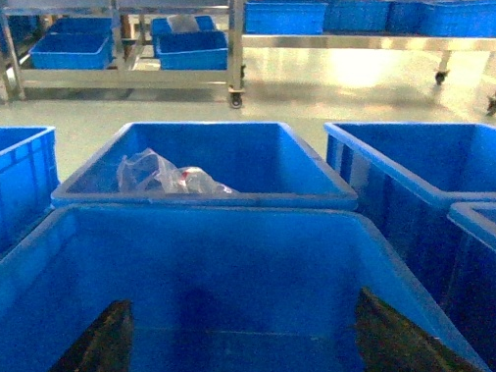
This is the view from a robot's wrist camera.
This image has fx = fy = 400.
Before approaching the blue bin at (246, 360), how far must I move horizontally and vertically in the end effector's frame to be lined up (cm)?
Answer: Right: 3.7 centimetres and down: 27.2 centimetres
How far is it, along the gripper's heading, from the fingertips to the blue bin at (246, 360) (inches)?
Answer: 8.5 inches
